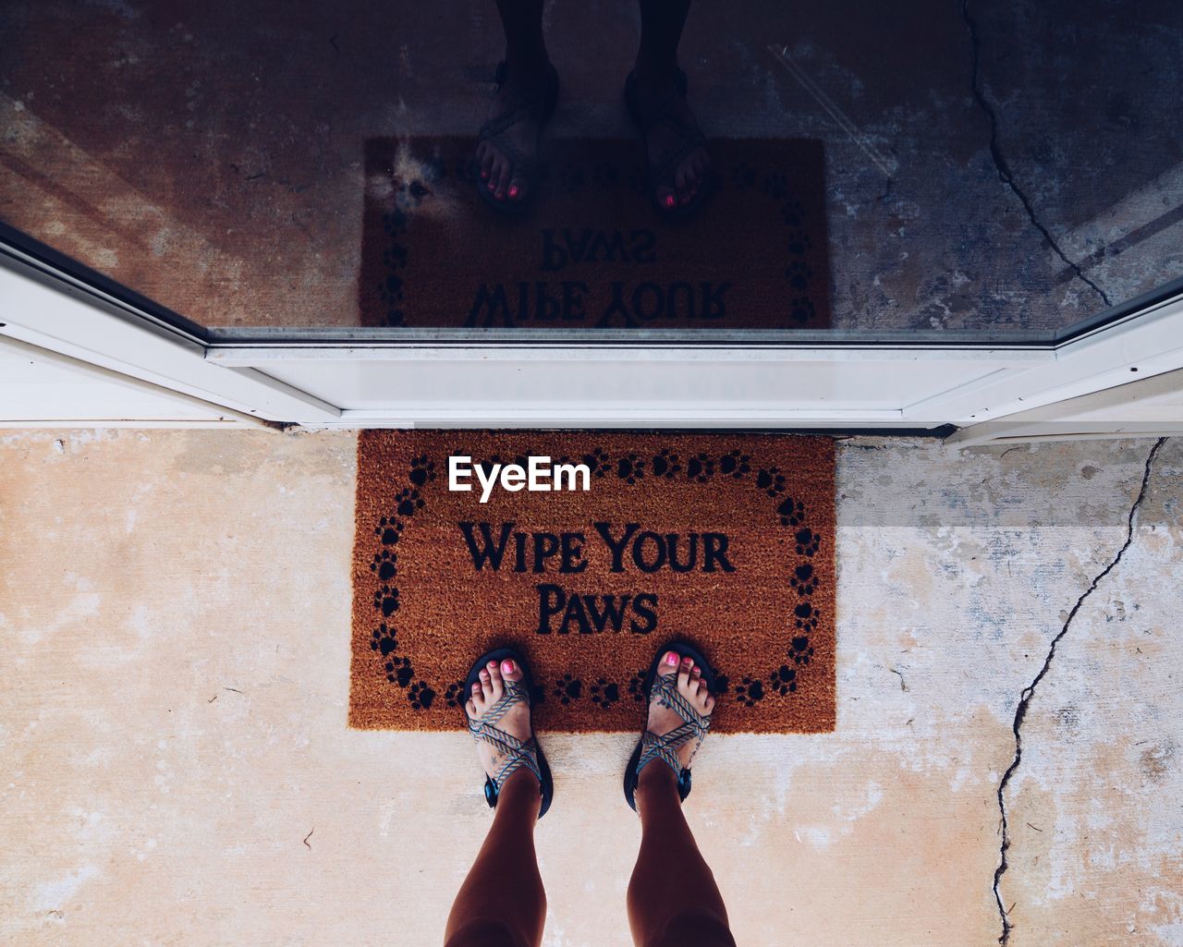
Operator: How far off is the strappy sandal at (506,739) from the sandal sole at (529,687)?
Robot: about 8.1 centimetres
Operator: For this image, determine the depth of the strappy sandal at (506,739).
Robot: about 109.4 centimetres
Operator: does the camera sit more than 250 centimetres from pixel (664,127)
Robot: no
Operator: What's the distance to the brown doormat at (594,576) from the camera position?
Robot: about 115.0 centimetres
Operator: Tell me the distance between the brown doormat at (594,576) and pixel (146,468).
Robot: about 70.3 centimetres
